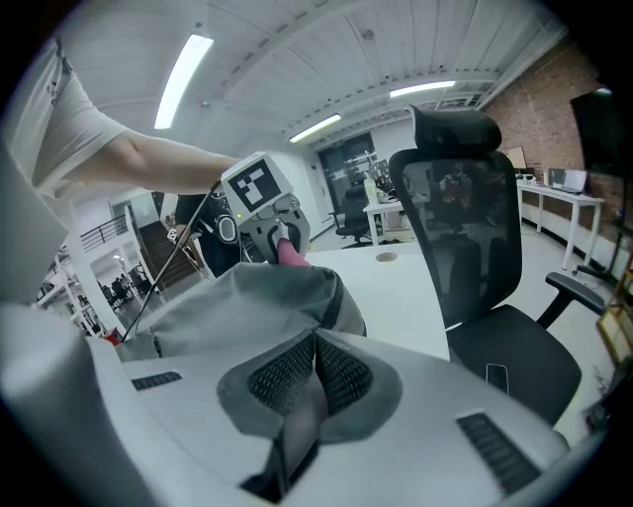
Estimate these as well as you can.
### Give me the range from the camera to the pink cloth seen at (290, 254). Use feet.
roughly 0.8 feet

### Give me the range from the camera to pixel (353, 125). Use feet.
roughly 10.4 feet

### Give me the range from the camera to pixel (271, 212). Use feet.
roughly 0.7 feet

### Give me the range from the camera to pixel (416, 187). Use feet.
roughly 1.0 feet

